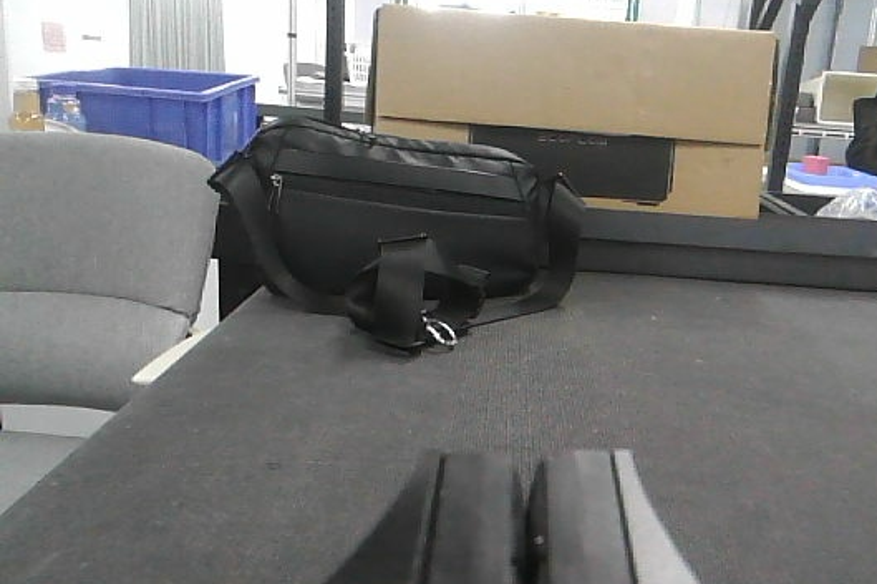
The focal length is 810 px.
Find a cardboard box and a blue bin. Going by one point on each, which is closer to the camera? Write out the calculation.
Cardboard box: at (599, 97), depth ≈ 92.8 cm
Blue bin: at (201, 110), depth ≈ 146.9 cm
Comparison: 92.8 < 146.9
Closer: cardboard box
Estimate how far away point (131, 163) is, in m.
1.183
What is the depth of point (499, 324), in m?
0.750
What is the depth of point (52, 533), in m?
0.409
